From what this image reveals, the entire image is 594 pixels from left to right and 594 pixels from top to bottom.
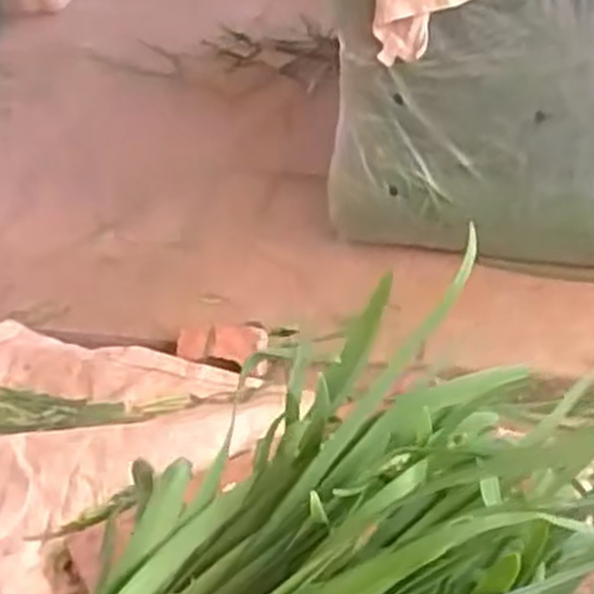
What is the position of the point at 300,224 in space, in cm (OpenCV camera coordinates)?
(0.8, -11.8, 143.4)

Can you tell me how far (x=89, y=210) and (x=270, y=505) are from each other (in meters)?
1.279

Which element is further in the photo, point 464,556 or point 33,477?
point 33,477

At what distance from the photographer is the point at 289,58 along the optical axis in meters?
2.144

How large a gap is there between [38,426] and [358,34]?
27.98 inches

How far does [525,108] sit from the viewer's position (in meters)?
1.218

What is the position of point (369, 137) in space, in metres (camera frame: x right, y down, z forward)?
(0.112, -0.238, 1.312)

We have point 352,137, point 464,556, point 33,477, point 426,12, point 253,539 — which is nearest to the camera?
point 464,556

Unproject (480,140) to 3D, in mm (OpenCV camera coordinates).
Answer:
(269, -227, 1259)

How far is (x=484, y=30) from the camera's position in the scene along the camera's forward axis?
1.188m

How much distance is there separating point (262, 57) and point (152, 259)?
886mm

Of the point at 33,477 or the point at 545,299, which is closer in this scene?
the point at 33,477

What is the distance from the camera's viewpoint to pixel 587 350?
1.201 meters

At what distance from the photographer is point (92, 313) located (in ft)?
4.334

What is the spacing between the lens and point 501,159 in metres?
1.262

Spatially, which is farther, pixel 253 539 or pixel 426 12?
pixel 426 12

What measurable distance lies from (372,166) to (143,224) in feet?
1.381

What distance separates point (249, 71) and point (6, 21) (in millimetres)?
960

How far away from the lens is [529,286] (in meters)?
1.290

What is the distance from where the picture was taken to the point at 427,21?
1198mm

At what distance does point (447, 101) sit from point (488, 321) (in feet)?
1.065

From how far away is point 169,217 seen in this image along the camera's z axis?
4.868 feet

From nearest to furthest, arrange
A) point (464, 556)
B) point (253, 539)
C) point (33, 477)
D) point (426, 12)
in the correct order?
point (464, 556)
point (253, 539)
point (33, 477)
point (426, 12)
